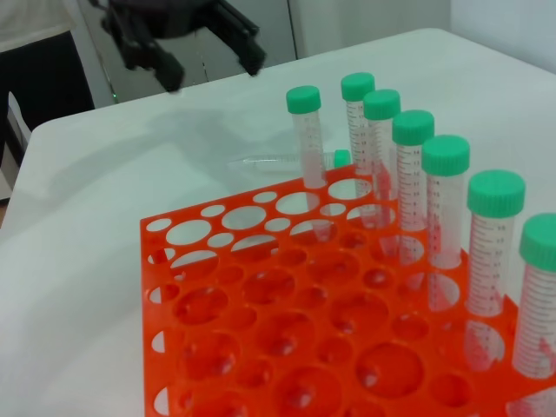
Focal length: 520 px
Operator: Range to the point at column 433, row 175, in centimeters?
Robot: 24.2
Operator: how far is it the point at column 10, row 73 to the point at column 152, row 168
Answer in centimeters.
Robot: 76.0
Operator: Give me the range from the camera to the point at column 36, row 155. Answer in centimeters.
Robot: 62.7
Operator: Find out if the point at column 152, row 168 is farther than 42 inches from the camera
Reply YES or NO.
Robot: NO.
